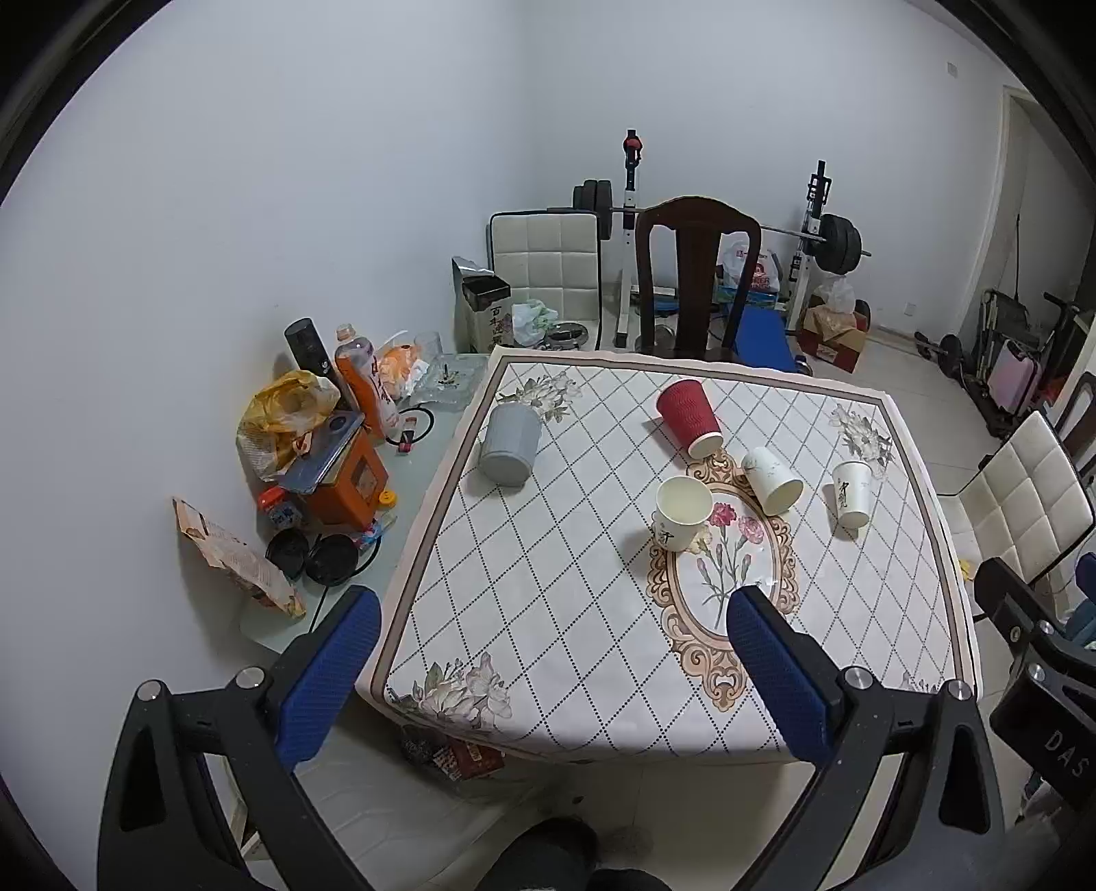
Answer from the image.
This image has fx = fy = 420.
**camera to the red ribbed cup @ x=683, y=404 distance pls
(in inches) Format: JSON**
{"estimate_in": 24.8}

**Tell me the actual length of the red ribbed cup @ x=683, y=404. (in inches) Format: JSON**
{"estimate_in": 5.0}

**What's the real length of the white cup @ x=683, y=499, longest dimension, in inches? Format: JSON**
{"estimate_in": 3.8}

